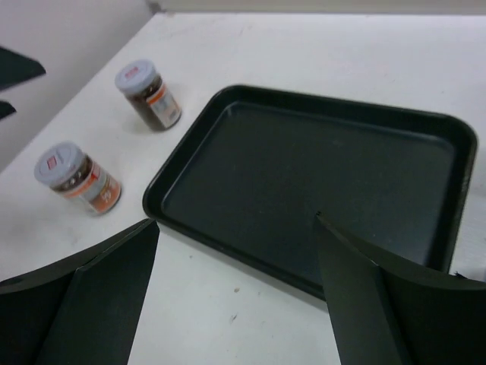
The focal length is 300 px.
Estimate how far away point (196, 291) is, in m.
0.326
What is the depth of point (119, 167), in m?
0.467
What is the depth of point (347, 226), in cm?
31.5
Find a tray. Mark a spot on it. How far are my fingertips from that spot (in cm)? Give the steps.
Where the fingertips would meet: at (234, 224), depth ≈ 14.9 cm
Tray: at (266, 159), depth ≈ 39.5 cm
Forward = object depth - fingertip depth = 39.5 - 14.9 = 24.6 cm
Right of the fingertips ≈ 3.4 cm
Down from the fingertips ≈ -5.3 cm
Straight-line distance = sqrt(forward^2 + right^2 + down^2) = sqrt(24.6^2 + 3.4^2 + (-5.3)^2) = 25.4 cm
